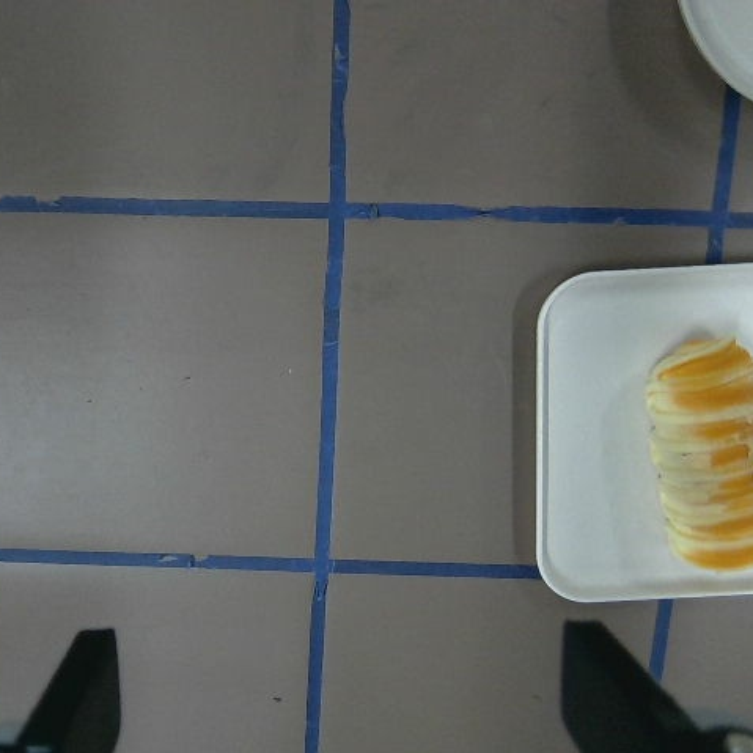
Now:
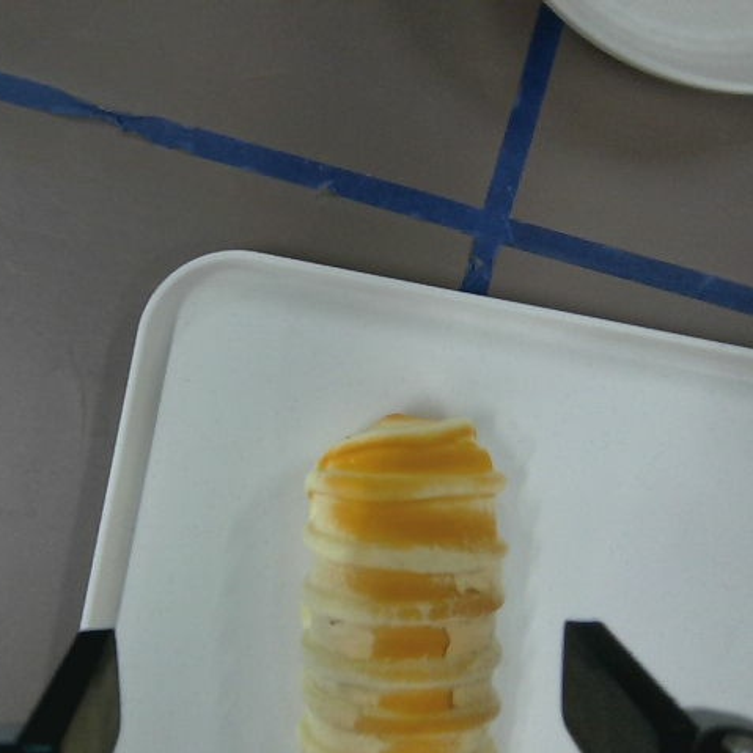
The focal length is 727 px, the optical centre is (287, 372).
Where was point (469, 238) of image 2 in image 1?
[706, 229]
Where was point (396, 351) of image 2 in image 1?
[676, 303]
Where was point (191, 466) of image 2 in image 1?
[571, 393]
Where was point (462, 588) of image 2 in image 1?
[751, 422]
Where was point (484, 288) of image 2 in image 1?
[720, 255]
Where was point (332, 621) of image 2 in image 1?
[684, 454]
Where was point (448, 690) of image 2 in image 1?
[752, 473]
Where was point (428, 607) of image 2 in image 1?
[737, 435]
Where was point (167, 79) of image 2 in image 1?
[516, 183]
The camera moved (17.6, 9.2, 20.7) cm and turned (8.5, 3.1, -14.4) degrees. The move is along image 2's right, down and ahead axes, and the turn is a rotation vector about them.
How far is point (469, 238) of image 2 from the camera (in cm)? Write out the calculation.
Same point in image 1: (706, 229)
Lens distortion: small
With the camera's turn undone = (706, 229) rotated by (-8.5, -3.1, 14.4) degrees = (661, 439)
Shift in y = 439 - 238 = 201 px
Pixels from centre = 439 - 372 = 67 px
Depth = (focal length · move down - pixels from centre · move ahead) / shift = (727 · 9.2 - 67 · 20.7) / 201 = (6688.4 - 1386.9) / 201 = 5301.5 / 201 = 26.4 cm
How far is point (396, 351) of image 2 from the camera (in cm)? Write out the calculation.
Same point in image 1: (676, 303)
Lens distortion: small
With the camera's turn undone = (676, 303) rotated by (-8.5, -3.1, 14.4) degrees = (621, 502)
Shift in x = 621 - 396 = 225 px
Pixels from centre = 621 - 287 = 334 px
Depth = (focal length · move right - pixels from centre · move ahead) / shift = (727 · 17.6 - 334 · 20.7) / 225 = (12795.2 - 6913.8) / 225 = 5881.4 / 225 = 26.1 cm
